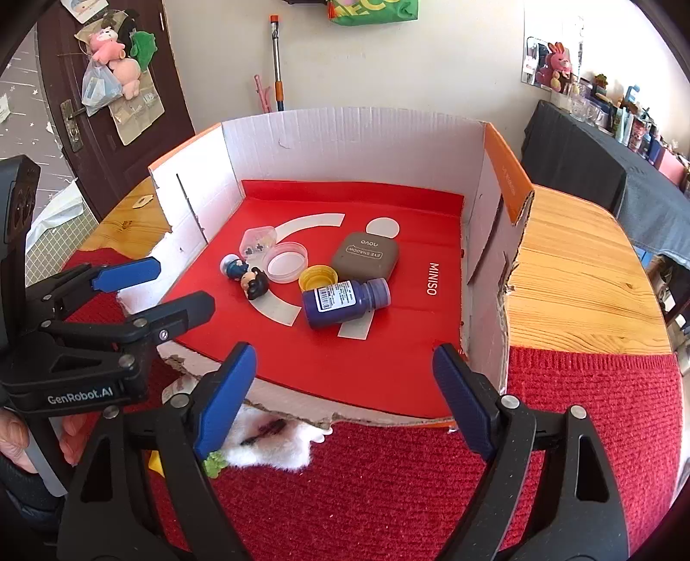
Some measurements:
Prompt: Find the real distance, not the image one, between the small figurine near [246, 276] and the red cloth near [431, 496].
[A] 205 mm
[B] 121 mm
Response: A

Prompt: Check if the yellow cap near [318, 278] is closer to camera than the purple bottle near [345, 302].
[A] No
[B] Yes
Response: A

Prompt: What's the distance from my viewpoint to the cardboard box near [354, 130]?
[A] 490 mm
[B] 226 mm
[C] 1066 mm
Response: B

